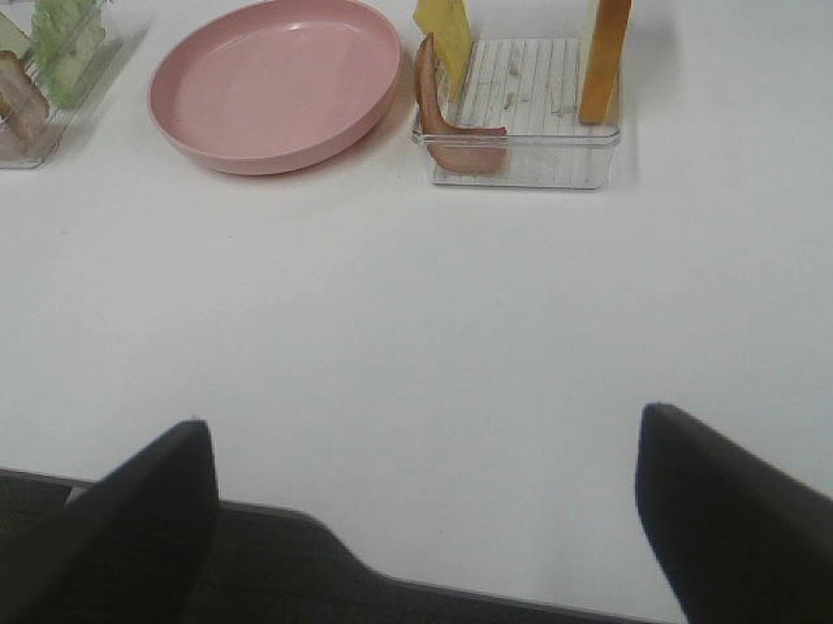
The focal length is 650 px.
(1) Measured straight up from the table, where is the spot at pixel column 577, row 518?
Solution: It's 0.0 centimetres up.
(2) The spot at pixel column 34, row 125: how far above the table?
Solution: It's 2.2 centimetres up.
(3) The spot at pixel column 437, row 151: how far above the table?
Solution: Its height is 3.2 centimetres.
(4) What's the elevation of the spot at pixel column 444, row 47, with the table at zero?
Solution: It's 4.3 centimetres up.
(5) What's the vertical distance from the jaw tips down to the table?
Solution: The tips are 21.5 centimetres up.
